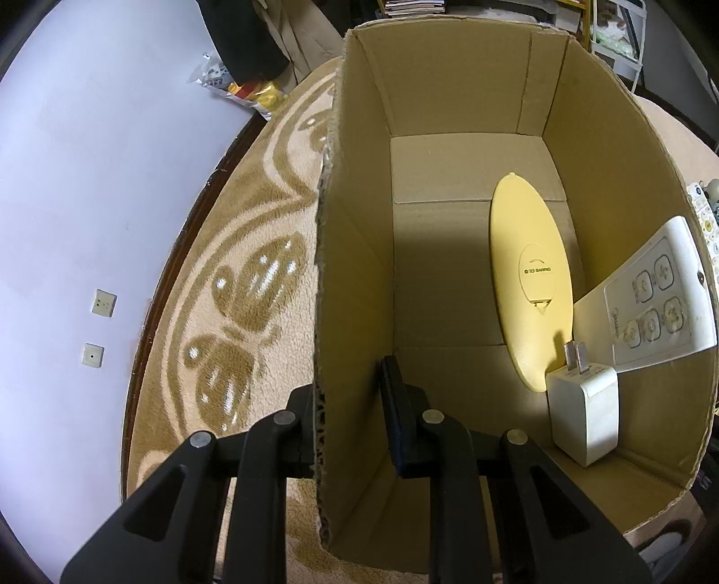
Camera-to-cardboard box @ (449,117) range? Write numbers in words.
seven inches
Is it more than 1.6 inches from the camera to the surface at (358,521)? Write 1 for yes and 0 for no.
1
